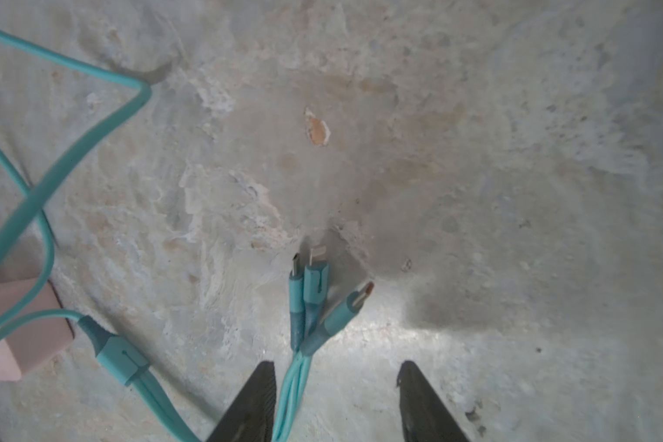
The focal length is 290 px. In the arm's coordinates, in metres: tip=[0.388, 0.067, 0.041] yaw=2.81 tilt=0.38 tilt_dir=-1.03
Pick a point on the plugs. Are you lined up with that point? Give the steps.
Plugs: pixel (314, 287)
Going straight down, the gripper lands at: (355, 329)
Gap right in the image ≈ -0.015 m
Gap up in the image ≈ 0.018 m
Image right, in the arm's axes = (cos(yaw), sin(yaw)) = (cos(2.81), sin(2.81)) = (-0.946, 0.326)
Image up, in the arm's axes = (-sin(yaw), cos(yaw)) = (-0.326, -0.946)
Move = gap right × image right + gap up × image up = -0.015 × (-0.946, 0.326) + 0.018 × (-0.326, -0.946) = (0.008, -0.022) m
Goal = tip + move = (0.388, 0.067) + (0.008, -0.022) = (0.396, 0.045) m
Length of the move = √(0.008² + (-0.022)²) = 0.023 m
Lined up (within 0.02 m)? 0.023 ≥ 0.02, so no
